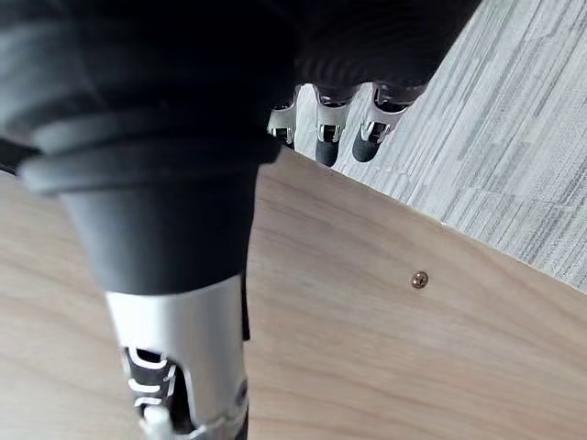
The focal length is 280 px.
Q: From the camera's point of view, which is nearer: the point at <503, 319> or the point at <55, 336>? Answer in a sentence.
A: Pretty sure it's the point at <55, 336>.
Q: What distance is the point at <386, 269> from the camera at? Measure in cm. No need to be exact. Answer in a sentence.
A: I'd say 16 cm.
Q: dist the point at <55, 336> to the point at <553, 176>? Measure in cm. No need to be exact. Tell me briefly.
A: Approximately 97 cm.
Q: At what distance from the camera does the point at <68, 214> appear? Measure in cm. No need to be exact. Answer in a sentence.
A: It's roughly 12 cm from the lens.
Q: what's the gap in depth from the point at <419, 220> to the point at <544, 320>
Measure in cm. No need to be exact. Tell me briefly.
A: Around 4 cm, I think.
